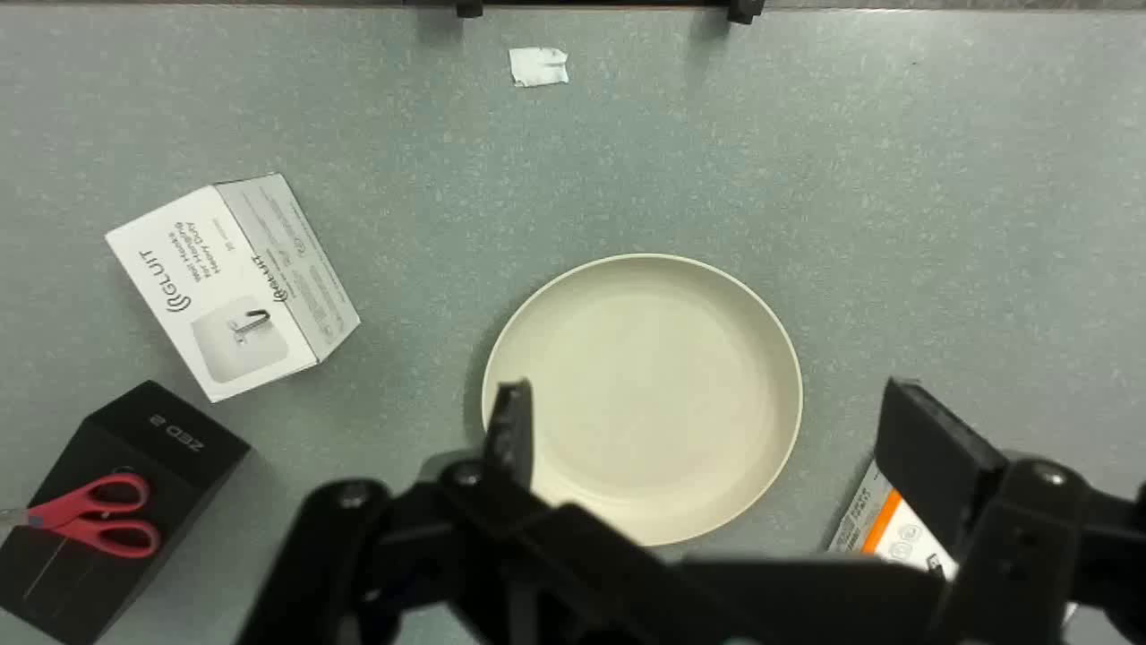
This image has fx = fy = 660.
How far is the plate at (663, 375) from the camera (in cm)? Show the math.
Actual span ≈ 25.7 cm
Edge pixels: (505, 324), (788, 457)
Apparent span = √((788 − 505)² + (457 − 324)²) = 313 px
Distance = focal length × actual span ÷ apparent span = 660 × 25.7 ÷ 313 = 54.2 cm
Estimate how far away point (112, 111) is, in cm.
49.0
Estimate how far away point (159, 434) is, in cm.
51.7
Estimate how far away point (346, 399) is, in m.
0.559
